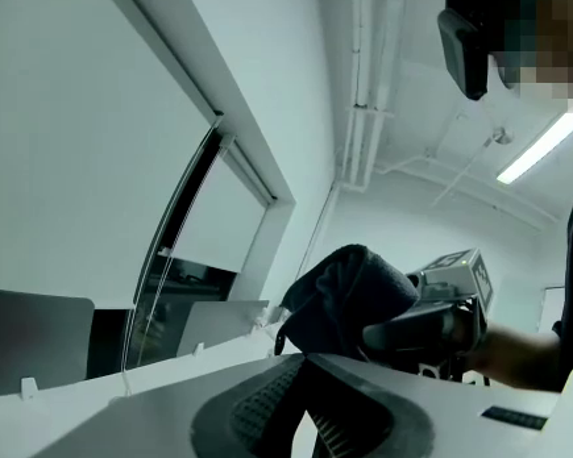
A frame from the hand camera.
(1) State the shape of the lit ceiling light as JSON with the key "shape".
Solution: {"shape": "long and straight"}
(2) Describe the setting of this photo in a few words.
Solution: A white room with window blinds
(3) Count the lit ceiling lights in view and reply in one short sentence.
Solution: There is one lit ceiling light in view.
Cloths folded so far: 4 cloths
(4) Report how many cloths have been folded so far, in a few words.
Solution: 4 cloths
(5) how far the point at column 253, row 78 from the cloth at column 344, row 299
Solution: 0.86 m
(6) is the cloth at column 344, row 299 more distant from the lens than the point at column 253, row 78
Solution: nope
